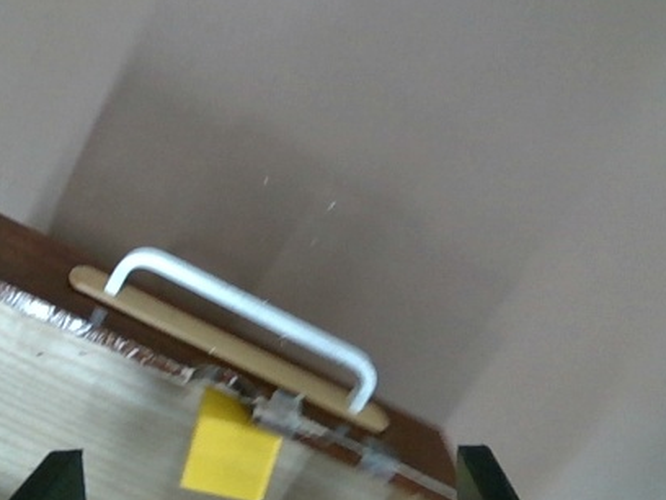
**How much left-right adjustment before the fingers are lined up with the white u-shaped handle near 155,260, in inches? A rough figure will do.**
Left 3 in.

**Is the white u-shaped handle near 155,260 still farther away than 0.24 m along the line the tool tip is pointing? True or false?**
False.

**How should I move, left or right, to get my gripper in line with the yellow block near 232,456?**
Left.

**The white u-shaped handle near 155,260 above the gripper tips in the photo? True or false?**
True.

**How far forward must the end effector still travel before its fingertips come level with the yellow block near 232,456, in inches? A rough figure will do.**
7 in.

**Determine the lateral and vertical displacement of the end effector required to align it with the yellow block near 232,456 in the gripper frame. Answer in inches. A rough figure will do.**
Left 1 in, then down 4 in.

